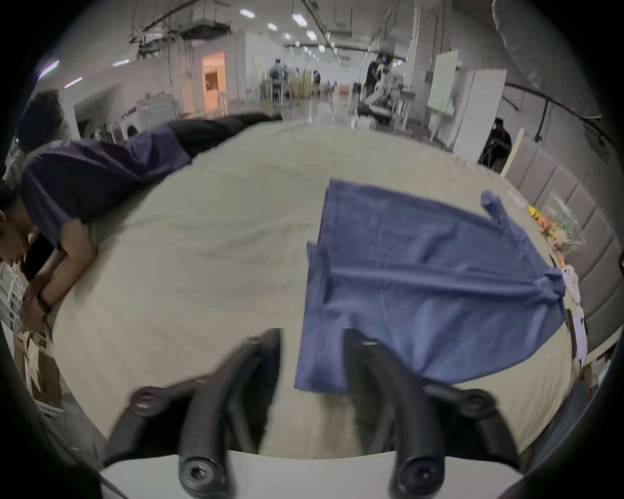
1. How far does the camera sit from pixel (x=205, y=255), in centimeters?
22.5 cm
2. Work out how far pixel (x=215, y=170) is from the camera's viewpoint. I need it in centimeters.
38.8 cm
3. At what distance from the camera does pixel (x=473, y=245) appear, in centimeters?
26.8 cm
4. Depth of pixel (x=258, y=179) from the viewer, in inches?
13.9 in
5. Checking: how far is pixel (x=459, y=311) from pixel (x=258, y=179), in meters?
0.414 m
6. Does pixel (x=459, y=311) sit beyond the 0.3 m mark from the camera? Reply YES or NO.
NO
